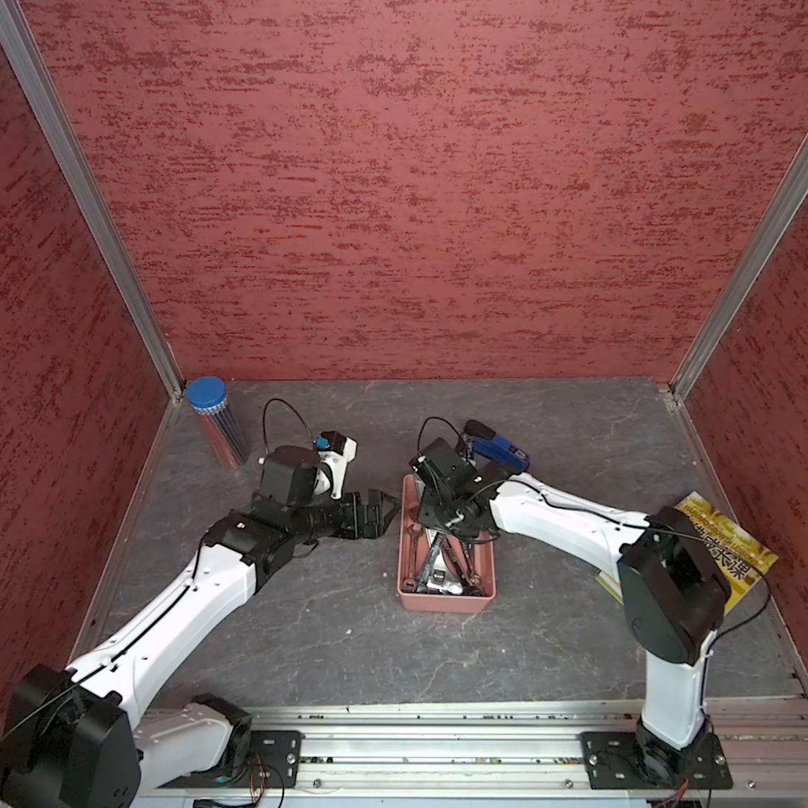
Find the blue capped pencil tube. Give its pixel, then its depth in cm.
(206, 396), 93.7 cm
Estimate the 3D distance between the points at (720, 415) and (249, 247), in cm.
103.0
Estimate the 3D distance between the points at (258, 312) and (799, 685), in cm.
118.1
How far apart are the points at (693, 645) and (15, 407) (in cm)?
90.6
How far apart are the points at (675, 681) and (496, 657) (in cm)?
33.2
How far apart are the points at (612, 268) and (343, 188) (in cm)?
53.4
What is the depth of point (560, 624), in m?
0.887
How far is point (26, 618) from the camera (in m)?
0.794
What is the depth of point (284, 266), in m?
1.033
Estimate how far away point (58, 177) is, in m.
0.861
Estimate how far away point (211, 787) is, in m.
0.729
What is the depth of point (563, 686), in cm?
82.8
